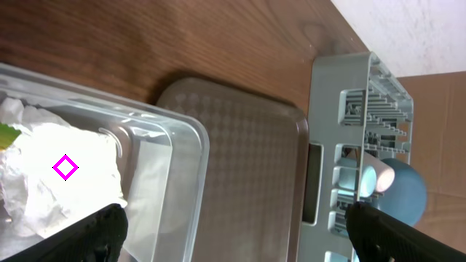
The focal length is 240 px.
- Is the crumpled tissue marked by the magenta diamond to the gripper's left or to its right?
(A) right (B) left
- (B) left
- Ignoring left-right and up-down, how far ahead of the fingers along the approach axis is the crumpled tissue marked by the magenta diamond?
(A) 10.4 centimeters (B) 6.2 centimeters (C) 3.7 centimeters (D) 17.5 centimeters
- (B) 6.2 centimeters
